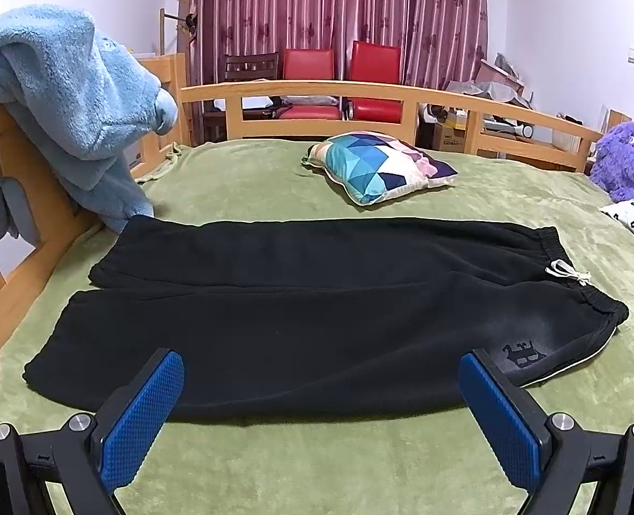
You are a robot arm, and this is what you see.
(1) what depth is the surface at (478, 206) at
Solution: 80.5 centimetres
(2) What depth would a depth sensor at the camera report for the surface at (527, 119)?
Solution: 107.3 centimetres
(3) How far is the surface at (518, 104) from the surface at (324, 227)?
Solution: 199.2 centimetres
(4) Tell me how far it is between the surface at (527, 119) and the surface at (294, 133).
Solution: 96.1 centimetres
(5) what is distance between the surface at (90, 85) and the surface at (474, 255)
Solution: 75.7 centimetres
